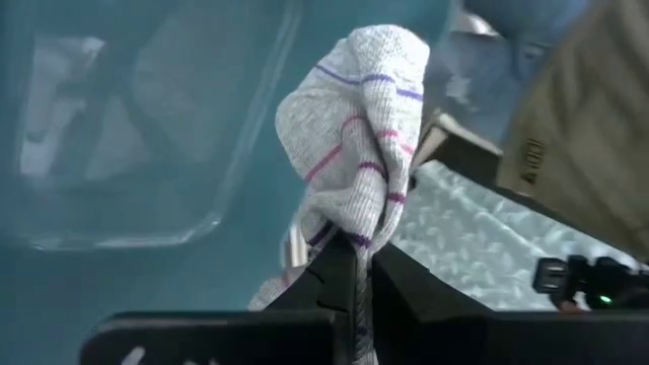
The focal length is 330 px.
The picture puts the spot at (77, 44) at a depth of 0.175 m.
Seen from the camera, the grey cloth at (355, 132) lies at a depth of 0.105 m.
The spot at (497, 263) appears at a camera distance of 1.658 m.
